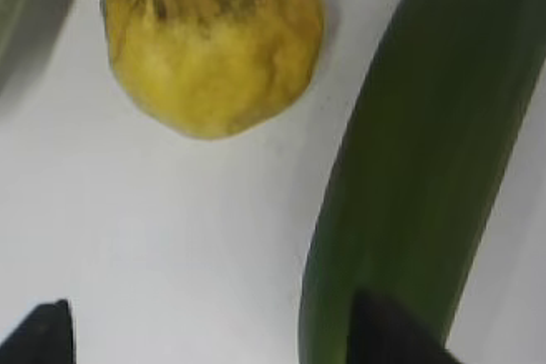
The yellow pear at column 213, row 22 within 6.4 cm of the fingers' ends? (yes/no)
No.
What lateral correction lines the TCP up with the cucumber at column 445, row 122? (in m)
Maybe 0.071 m to the right.
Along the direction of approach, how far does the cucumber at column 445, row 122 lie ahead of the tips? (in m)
0.119 m more.
